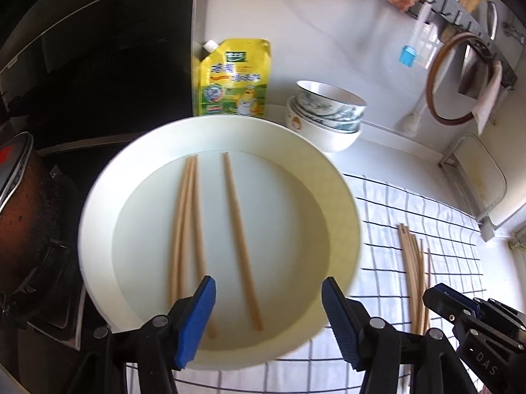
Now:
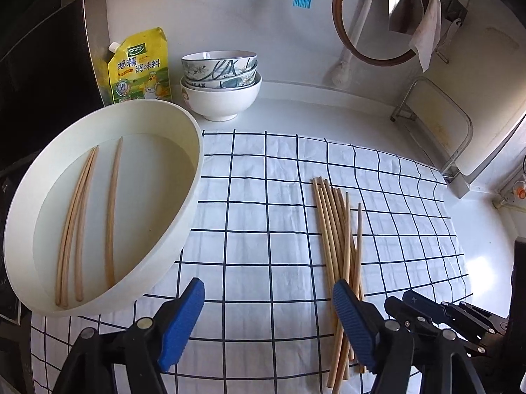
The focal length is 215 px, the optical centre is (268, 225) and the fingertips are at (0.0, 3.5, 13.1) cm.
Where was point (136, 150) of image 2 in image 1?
[251, 172]
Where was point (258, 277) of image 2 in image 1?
[371, 307]
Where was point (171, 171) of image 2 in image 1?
[299, 206]
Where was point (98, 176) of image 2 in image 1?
[208, 193]
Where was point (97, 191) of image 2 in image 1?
[212, 211]
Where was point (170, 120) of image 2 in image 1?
[293, 151]
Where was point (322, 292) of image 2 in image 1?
[407, 317]
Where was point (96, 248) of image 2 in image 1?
[229, 283]
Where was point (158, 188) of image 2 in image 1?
[291, 223]
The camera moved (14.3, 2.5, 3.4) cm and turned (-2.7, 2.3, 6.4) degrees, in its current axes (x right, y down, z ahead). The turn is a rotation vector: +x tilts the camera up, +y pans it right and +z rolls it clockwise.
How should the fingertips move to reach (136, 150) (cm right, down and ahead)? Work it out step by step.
Same point in image 1: (251, 172)
Lens distortion: too large to triangulate
Depth by eye ~ 24.8 cm
Right of the camera ~ -18.6 cm
Down from the camera ~ -10.7 cm
Offset = (right, down, depth) - fingertips = (-18.6, -10.7, 24.8) - (0.0, 3.5, 13.1) = (-18.6, -14.2, 11.7) cm
Would the fingertips close on that exact spot? no
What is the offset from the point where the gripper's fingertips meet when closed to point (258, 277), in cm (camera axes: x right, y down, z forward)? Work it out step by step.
Same point in image 1: (371, 307)
Lens distortion: too large to triangulate
Depth by eye ~ 21.6 cm
Right of the camera = (x - centre x) * depth / focal length = (258 - 268) * 21.6 / 215 = -1.0 cm
Down from the camera = (y - centre y) * depth / focal length = (277 - 225) * 21.6 / 215 = 5.2 cm
Offset = (right, down, depth) - fingertips = (-1.0, 5.2, 21.6) - (0.0, 3.5, 13.1) = (-1.0, 1.7, 8.5) cm
Would the fingertips close on that exact spot? no
